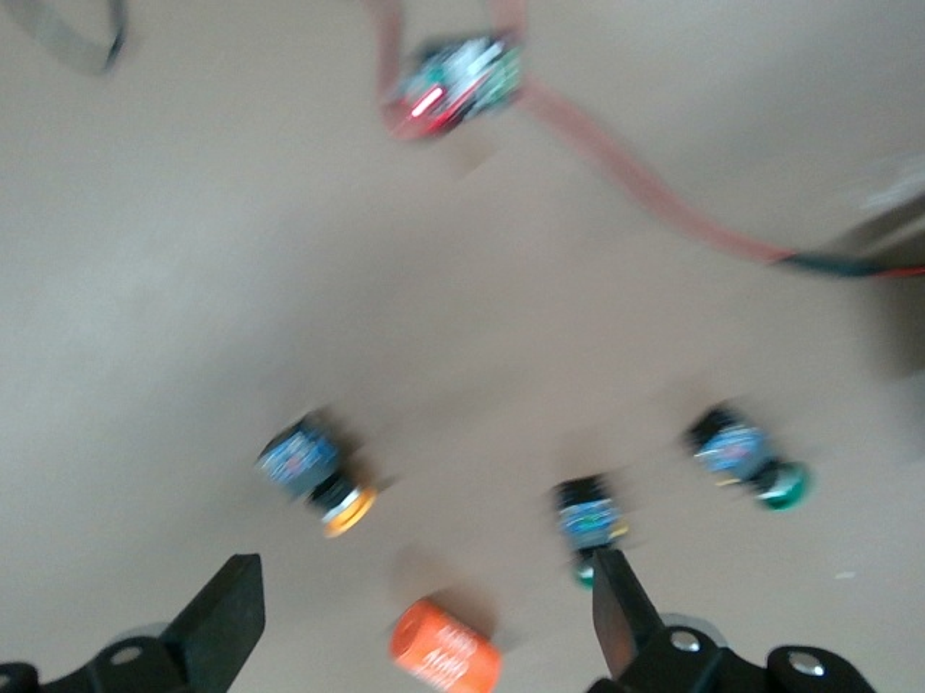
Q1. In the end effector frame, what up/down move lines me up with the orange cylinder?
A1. About 188 millimeters down.

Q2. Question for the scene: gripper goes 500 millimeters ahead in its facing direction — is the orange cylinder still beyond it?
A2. nope

